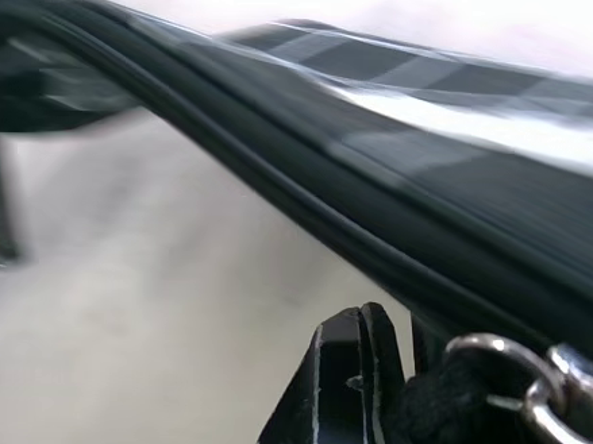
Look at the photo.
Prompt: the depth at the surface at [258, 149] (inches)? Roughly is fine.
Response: 3

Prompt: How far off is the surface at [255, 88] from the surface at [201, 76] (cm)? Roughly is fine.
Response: 1

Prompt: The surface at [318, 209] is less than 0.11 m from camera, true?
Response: Yes

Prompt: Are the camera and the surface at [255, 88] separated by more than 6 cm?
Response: Yes

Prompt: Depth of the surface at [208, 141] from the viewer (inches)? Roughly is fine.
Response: 4

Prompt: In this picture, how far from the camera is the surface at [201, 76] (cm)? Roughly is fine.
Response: 9

